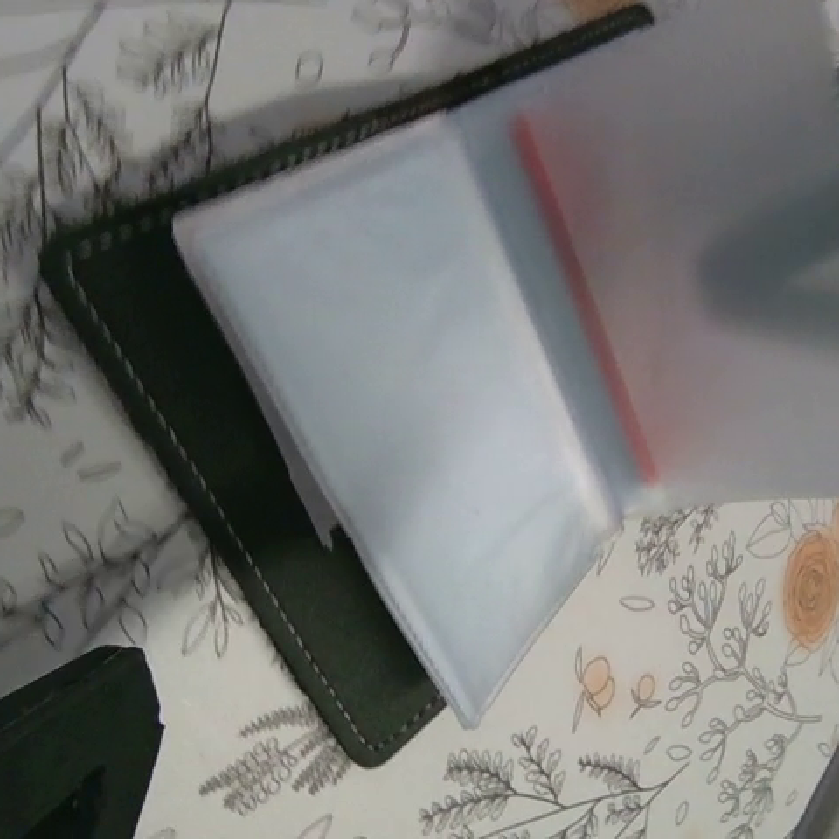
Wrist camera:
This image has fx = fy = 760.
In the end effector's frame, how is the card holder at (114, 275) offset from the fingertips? left: 5.7 centimetres, then up: 4.4 centimetres, then forward: 3.4 centimetres
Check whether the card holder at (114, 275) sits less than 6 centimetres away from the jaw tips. no
